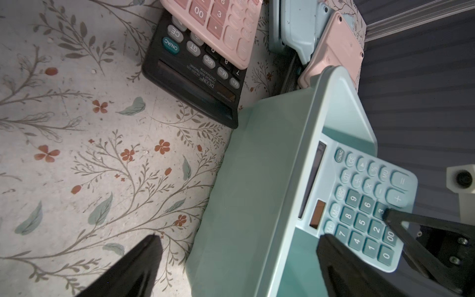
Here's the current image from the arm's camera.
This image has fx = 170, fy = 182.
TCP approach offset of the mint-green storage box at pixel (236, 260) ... 3 cm
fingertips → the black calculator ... 17 cm
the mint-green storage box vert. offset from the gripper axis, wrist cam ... 7 cm down
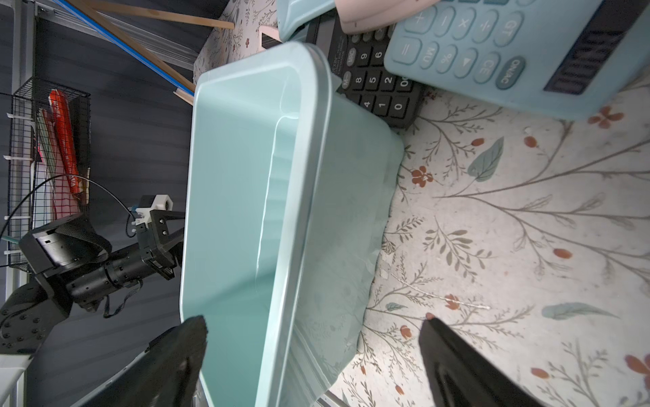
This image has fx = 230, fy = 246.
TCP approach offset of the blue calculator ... 9 cm
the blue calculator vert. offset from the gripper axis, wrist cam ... 10 cm up
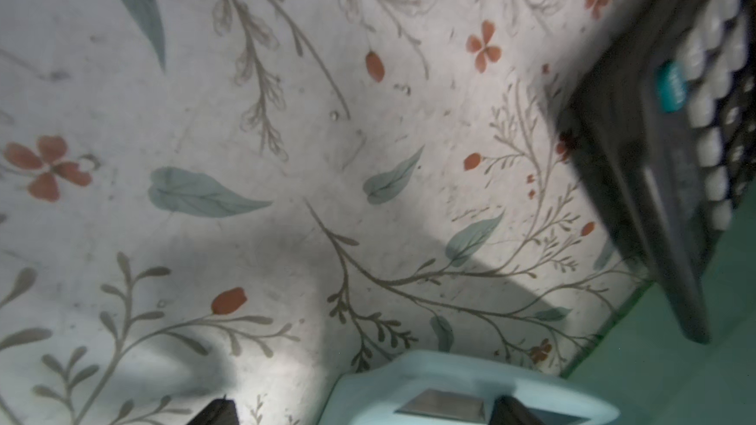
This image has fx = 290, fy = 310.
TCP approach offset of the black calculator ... 5 cm
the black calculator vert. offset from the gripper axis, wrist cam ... 8 cm up
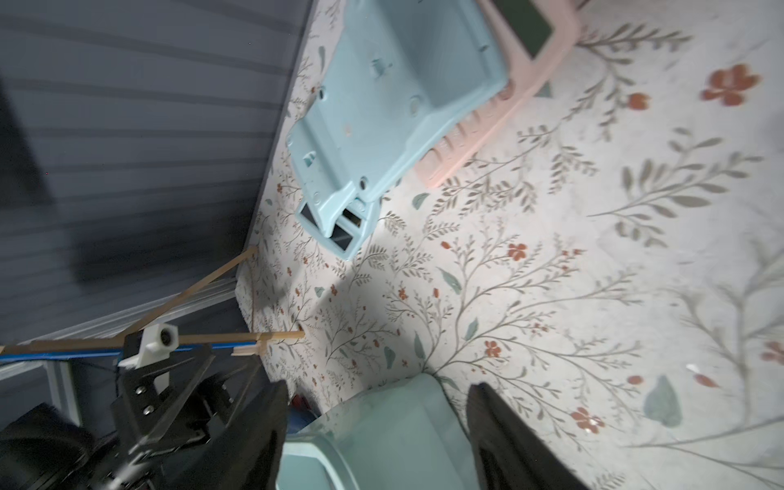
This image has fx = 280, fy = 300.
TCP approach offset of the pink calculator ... 12 cm
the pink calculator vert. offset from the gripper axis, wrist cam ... 12 cm up
